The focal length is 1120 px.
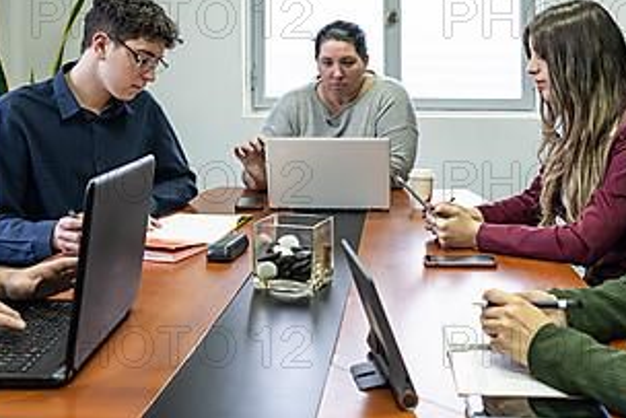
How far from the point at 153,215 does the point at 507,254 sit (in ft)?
3.15

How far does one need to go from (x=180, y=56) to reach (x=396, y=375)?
4.09 m

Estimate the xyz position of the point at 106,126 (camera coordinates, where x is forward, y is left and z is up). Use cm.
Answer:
(306, 57, 23)

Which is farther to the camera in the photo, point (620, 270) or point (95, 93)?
point (95, 93)

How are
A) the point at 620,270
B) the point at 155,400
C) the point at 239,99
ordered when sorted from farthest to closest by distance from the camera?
the point at 239,99, the point at 620,270, the point at 155,400

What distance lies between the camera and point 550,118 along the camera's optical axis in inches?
105

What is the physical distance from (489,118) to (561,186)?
104 inches

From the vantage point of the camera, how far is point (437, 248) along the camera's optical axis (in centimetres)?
256

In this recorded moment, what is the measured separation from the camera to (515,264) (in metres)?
2.40

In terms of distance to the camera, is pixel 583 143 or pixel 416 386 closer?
pixel 416 386

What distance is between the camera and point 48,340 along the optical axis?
5.36 feet

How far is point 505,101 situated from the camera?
17.7 ft

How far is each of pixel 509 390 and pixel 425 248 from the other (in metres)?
1.14

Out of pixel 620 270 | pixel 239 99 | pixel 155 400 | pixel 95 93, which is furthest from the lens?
pixel 239 99

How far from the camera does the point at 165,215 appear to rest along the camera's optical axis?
306 centimetres

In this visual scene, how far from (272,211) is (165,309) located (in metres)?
1.30

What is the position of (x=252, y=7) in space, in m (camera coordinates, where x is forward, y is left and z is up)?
(5.36, 0.29, 0.96)

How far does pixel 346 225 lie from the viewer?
2.91 metres

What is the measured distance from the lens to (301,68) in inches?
214

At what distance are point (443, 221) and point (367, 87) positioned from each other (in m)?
1.79

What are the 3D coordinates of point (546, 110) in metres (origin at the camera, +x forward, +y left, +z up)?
(2.66, -0.54, 0.23)

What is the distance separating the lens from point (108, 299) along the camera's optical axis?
1.63 m

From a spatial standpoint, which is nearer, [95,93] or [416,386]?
[416,386]
